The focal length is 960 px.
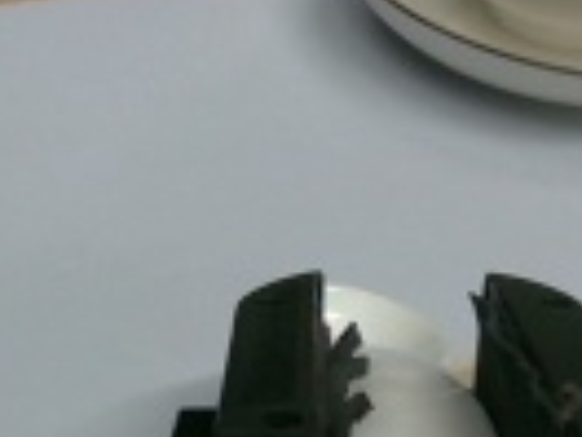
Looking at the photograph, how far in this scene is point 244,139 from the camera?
326 mm

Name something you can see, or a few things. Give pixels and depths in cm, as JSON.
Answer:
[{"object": "spoon", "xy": [407, 430], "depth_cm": 9.4}]

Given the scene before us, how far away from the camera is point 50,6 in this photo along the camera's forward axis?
15.16 inches

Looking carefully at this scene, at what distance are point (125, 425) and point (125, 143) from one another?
0.381ft

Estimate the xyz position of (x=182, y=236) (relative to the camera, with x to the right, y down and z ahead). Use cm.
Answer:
(-3.2, 0.6, 28.8)

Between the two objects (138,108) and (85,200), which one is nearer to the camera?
(85,200)

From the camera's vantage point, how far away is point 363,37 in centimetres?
38.0

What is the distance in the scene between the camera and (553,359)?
0.287 feet

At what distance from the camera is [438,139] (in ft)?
1.088

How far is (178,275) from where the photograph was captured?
27.5 cm

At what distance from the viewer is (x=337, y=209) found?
30.1 cm

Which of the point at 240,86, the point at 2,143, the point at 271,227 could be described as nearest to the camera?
the point at 271,227

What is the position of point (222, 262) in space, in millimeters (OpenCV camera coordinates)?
(-20, 13, 280)

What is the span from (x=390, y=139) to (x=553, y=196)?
0.191ft

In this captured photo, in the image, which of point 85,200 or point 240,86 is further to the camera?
point 240,86

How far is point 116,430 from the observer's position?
9.14 inches

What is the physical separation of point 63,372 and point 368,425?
0.545ft
